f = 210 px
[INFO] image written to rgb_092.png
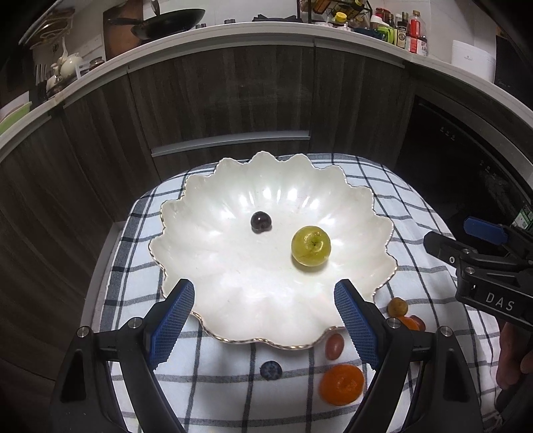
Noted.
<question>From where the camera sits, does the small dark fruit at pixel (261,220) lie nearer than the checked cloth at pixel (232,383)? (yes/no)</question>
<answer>no</answer>
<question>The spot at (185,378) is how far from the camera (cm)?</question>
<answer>16.4</answer>
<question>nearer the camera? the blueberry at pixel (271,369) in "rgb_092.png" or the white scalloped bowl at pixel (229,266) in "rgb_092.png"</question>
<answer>blueberry</answer>
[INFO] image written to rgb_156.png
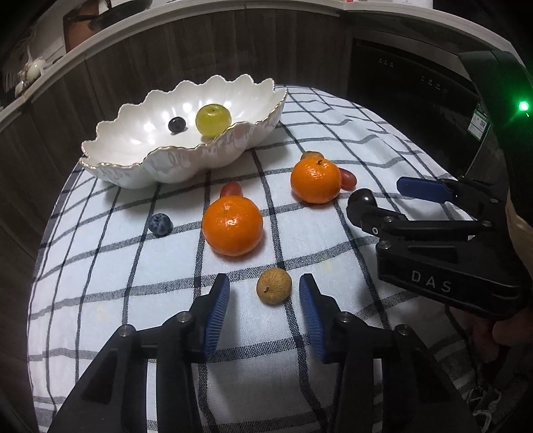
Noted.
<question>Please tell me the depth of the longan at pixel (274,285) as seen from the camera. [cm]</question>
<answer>12.0</answer>
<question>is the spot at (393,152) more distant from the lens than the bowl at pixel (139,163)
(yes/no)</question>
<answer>yes</answer>
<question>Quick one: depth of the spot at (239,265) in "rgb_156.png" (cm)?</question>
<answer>15.0</answer>
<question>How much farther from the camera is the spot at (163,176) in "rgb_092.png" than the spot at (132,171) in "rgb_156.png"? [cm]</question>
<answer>59.3</answer>
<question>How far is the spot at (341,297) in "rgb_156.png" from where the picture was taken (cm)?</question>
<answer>12.8</answer>
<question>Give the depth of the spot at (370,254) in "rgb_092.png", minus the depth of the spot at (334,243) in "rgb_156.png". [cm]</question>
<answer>6.9</answer>
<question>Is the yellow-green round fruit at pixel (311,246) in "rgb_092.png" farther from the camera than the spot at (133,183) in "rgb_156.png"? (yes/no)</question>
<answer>yes</answer>
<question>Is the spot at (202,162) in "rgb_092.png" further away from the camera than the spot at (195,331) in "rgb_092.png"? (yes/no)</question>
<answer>yes</answer>
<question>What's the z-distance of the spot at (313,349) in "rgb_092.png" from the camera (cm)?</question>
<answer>18.9</answer>
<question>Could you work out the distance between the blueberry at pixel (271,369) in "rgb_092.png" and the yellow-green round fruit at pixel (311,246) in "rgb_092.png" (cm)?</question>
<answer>14.3</answer>
